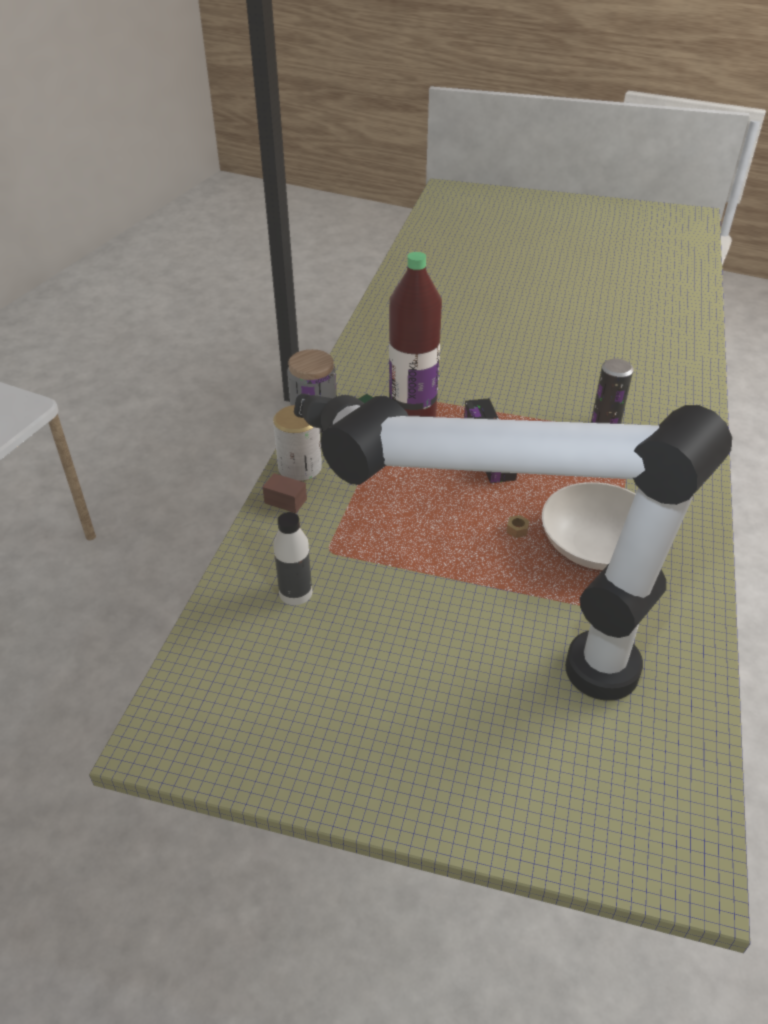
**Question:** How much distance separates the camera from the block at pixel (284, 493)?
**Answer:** 1.39 m.

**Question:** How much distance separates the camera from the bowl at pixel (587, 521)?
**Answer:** 1.39 m.

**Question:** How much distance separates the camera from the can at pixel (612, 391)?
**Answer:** 1.49 m.

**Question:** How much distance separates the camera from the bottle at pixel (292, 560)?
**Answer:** 1.20 m.

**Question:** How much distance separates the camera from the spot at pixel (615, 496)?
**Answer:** 1.39 m.

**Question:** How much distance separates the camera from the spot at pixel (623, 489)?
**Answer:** 1.38 m.

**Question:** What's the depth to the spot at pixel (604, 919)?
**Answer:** 1.70 m.

